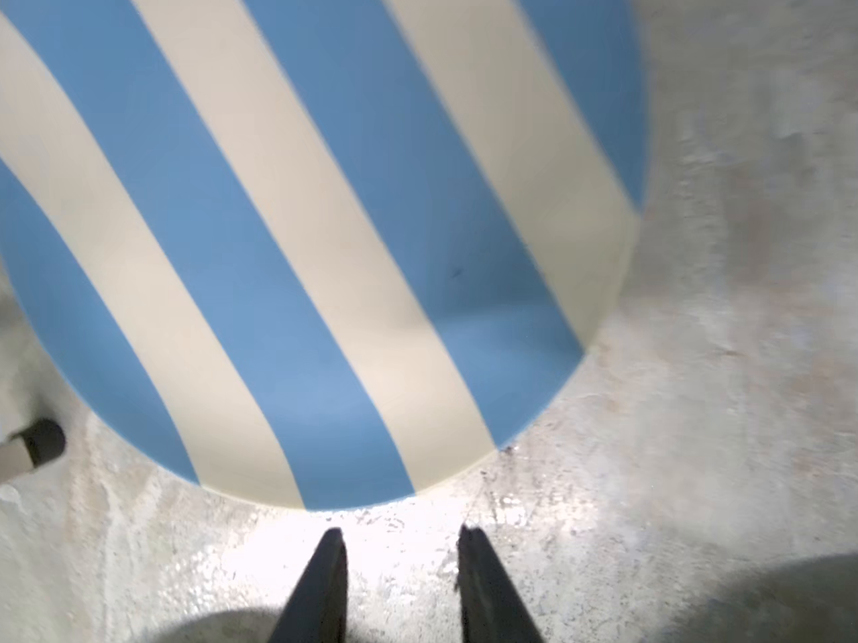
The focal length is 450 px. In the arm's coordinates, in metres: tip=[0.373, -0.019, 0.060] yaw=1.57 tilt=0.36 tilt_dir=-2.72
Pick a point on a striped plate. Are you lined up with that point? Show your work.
Striped plate: pixel (313, 109)
Where the gripper would land: (420, 438)
Offset right in the picture ≈ -0.034 m
Offset up in the picture ≈ 0.097 m
Picture right, in the arm's axes = (cos(yaw), sin(yaw)) = (cos(1.57), sin(1.57)) = (0.001, 1.000)
Picture up, in the arm's axes = (-sin(yaw), cos(yaw)) = (-1.000, 0.001)
Move = offset right × picture right + offset up × picture up = -0.034 × (0.001, 1.000) + 0.097 × (-1.000, 0.001) = (-0.097, -0.034) m
Target = tip + move = (0.373, -0.019) + (-0.097, -0.034) = (0.276, -0.053) m
Distance to move = √((-0.097)² + (-0.034)²) = 0.103 m
Lined up (within 0.02 m)? 0.103 ≥ 0.02, so no
